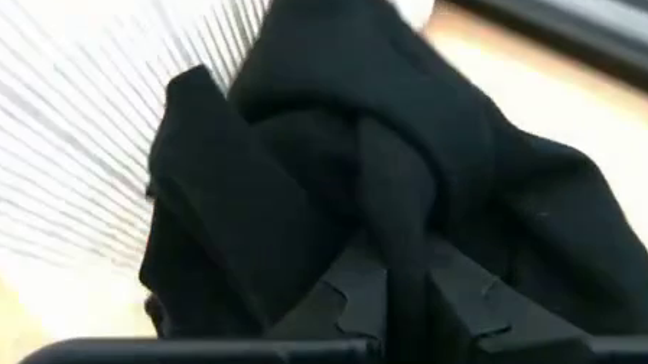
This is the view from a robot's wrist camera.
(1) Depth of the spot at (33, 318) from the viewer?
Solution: 0.251 m.
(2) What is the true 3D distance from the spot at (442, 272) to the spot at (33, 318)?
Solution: 0.249 m.
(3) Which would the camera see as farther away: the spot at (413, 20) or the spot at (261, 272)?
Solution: The spot at (413, 20).
